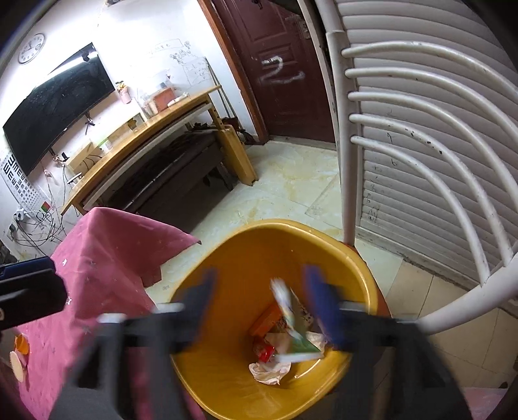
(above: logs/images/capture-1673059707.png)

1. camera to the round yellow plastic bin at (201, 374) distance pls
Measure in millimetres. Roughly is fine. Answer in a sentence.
It's about 178mm away.
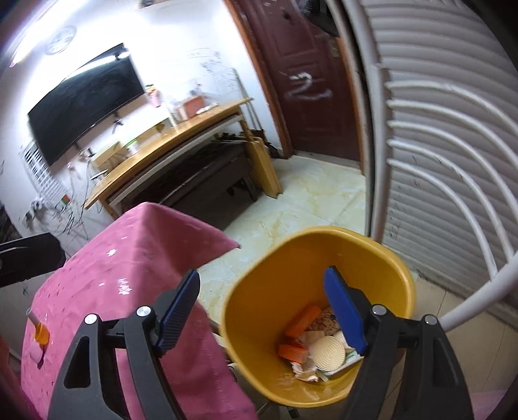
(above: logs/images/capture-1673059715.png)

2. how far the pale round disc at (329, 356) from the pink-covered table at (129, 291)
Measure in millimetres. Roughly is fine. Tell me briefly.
approx 353mm
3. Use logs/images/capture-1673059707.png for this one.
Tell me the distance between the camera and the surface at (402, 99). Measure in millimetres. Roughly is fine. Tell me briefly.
About 148mm from the camera.
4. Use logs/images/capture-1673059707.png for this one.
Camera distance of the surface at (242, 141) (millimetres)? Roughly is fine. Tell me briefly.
1872mm from the camera.
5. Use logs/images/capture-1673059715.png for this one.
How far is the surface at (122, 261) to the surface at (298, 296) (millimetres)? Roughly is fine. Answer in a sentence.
They're about 311mm apart.
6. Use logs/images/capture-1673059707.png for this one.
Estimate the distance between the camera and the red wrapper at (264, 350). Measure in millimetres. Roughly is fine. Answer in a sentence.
Its depth is about 313mm.
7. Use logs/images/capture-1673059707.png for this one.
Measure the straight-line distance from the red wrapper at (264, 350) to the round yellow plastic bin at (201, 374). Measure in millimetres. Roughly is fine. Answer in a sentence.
The distance is about 166mm.
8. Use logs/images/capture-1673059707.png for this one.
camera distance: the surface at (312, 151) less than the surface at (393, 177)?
No.
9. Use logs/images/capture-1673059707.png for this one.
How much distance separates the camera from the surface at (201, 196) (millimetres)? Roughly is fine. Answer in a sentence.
The surface at (201, 196) sits about 1552mm away.
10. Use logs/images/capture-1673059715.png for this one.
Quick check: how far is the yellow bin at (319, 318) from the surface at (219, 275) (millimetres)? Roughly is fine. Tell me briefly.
Estimated: 823mm.
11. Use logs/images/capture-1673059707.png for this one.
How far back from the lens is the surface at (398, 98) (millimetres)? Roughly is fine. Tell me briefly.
154mm or so.
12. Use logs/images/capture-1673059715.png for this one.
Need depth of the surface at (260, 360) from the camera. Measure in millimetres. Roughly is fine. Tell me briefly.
About 246mm from the camera.
